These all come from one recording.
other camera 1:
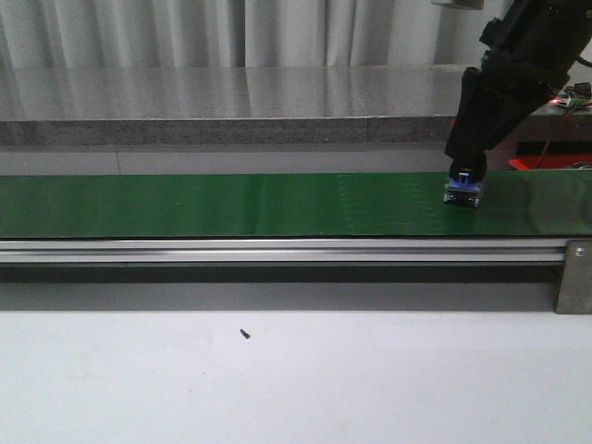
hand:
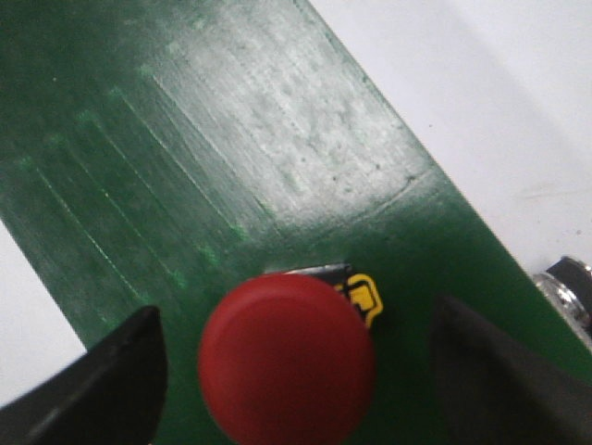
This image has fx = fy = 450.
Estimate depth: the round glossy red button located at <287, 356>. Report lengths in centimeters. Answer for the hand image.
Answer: 11.7
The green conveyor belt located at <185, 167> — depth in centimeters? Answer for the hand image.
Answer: 17.6
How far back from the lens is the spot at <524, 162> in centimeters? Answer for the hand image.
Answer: 23.4
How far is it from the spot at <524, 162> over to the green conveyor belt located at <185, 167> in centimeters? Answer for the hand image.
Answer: 17.0
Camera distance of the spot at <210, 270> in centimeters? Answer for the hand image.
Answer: 17.3
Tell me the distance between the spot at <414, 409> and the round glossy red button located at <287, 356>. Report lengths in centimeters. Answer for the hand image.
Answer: 7.4
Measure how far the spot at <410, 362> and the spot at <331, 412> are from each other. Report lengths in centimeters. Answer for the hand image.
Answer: 6.0
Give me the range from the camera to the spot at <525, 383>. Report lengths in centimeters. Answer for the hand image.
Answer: 7.5
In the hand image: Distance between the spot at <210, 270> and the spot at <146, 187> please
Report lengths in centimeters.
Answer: 4.0
